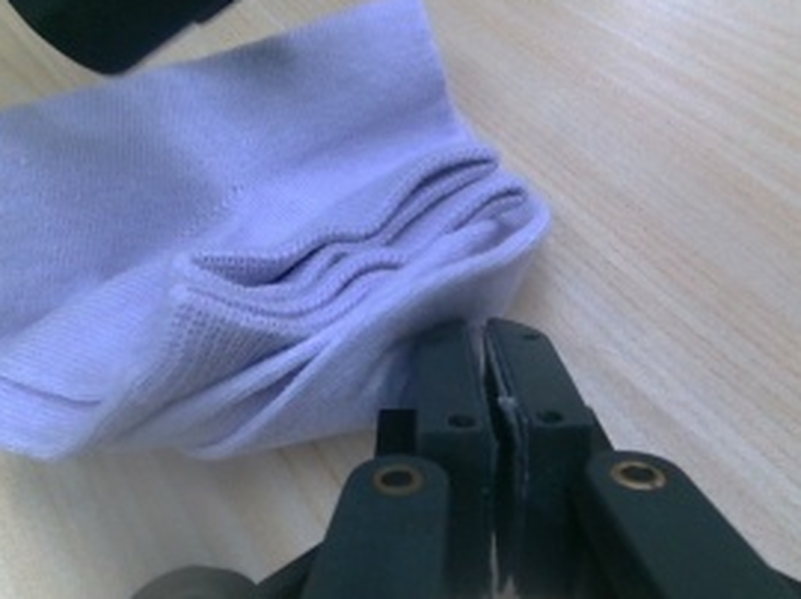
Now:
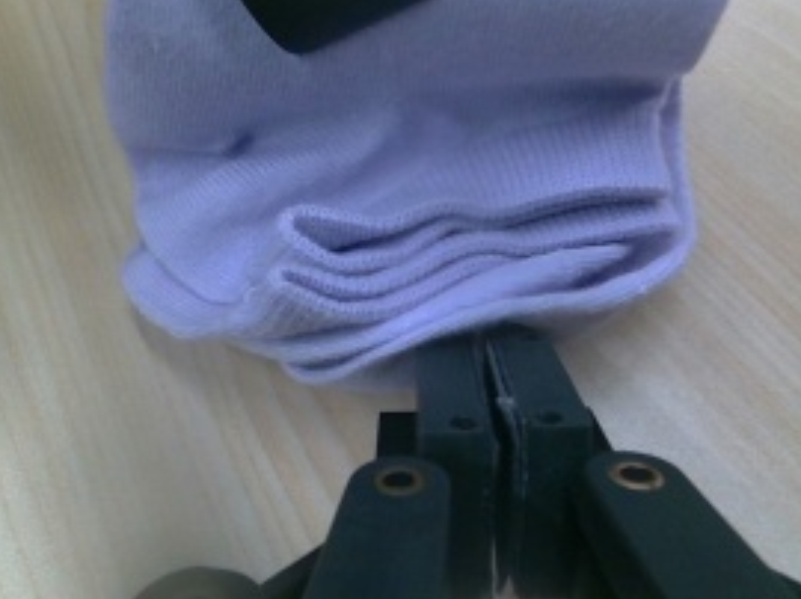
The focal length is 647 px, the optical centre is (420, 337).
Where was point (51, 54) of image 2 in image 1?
out of view
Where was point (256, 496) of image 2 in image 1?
[105, 493]
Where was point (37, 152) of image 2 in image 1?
out of view
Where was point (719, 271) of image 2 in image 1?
[548, 239]
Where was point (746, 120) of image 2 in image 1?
[574, 98]
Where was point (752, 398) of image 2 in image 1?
[577, 354]
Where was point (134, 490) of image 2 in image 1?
out of view
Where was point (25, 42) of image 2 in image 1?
out of view
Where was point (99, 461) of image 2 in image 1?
out of view
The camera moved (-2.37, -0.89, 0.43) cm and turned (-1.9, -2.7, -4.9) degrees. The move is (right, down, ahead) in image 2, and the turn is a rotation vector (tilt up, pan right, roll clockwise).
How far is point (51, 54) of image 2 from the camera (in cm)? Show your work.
Match in image 1: out of view, so can't triangulate
Depth ≈ 17.4 cm
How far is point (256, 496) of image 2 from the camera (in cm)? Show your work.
Match in image 1: (105, 493)
Lens distortion: small
Without the rotation = (105, 493) rotated by (1.9, 2.7, 4.9) degrees = (133, 442)
Disparity in x = 133 - 256 = -123 px
Pixels from centre = 133 - 420 = -287 px
Depth = (focal length · move right - pixels from centre · move ahead) / disparity = (647 · (-2.37) - (-287) · 0.43) / (-123) = (-1533.39 - (-123.41)) / (-123) = -1409.98 / (-123) = 11.5 cm
